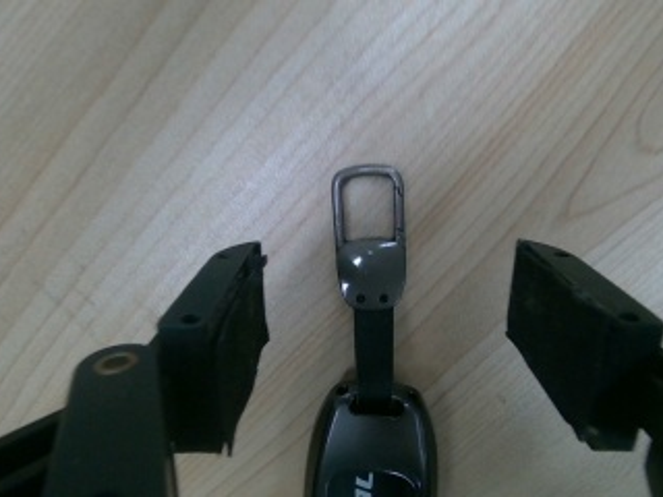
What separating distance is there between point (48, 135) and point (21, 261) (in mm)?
44

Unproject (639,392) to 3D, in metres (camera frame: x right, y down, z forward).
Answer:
(0.049, 0.023, 0.069)

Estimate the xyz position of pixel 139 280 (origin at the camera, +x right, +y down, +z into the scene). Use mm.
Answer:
(-63, 11, 150)

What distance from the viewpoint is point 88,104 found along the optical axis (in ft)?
0.466

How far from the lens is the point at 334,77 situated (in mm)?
133

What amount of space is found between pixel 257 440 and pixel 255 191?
85 mm

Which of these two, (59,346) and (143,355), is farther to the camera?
(59,346)

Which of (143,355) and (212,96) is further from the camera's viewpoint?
(212,96)

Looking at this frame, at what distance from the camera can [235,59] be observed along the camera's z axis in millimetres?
135

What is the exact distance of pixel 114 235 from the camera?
0.148 meters

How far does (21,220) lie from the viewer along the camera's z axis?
0.151 metres

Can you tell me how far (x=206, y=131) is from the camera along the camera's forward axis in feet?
0.458

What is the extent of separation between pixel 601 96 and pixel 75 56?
158 mm

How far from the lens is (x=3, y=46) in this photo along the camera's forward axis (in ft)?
0.465

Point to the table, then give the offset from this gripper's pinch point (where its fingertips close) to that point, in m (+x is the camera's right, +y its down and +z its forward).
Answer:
(548, 114), offset (0.051, -0.046, 0.016)

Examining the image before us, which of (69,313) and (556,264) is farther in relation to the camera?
(69,313)

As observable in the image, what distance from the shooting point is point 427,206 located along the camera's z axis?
13.7cm

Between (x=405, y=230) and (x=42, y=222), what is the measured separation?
0.119 m

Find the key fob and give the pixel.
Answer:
[373, 458]

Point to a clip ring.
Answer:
(369,203)
